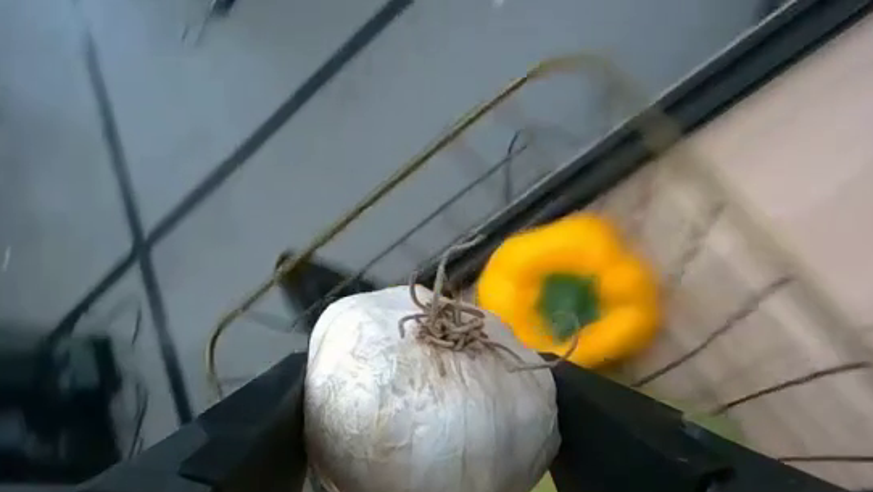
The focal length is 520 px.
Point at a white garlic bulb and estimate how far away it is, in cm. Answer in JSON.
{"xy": [430, 425], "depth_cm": 7.5}
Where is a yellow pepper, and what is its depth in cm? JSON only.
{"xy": [562, 271], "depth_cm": 22.1}
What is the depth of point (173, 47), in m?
2.063
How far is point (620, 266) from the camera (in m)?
0.215
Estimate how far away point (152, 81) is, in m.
2.102
